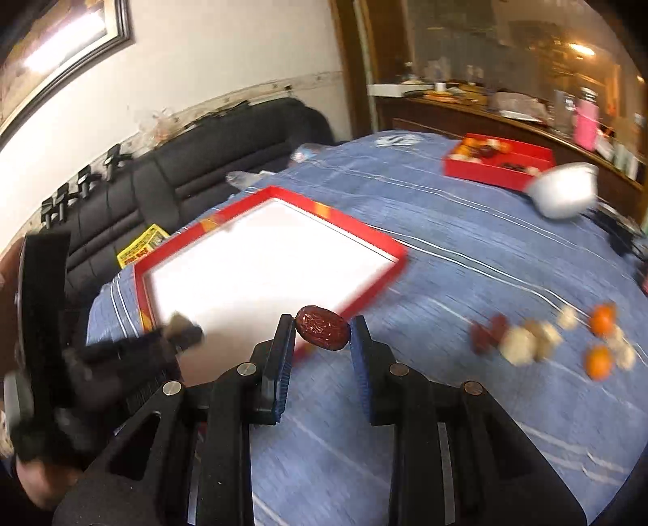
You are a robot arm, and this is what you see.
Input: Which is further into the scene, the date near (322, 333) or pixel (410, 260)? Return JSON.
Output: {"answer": "pixel (410, 260)"}
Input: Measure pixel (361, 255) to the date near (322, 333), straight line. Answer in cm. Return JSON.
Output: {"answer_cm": 17.4}
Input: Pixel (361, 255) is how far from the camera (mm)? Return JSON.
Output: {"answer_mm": 275}
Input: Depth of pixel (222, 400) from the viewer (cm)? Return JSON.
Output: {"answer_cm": 6.1}
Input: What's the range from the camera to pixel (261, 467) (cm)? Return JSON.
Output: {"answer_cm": 13.1}
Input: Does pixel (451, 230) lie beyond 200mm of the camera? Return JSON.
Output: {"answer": true}
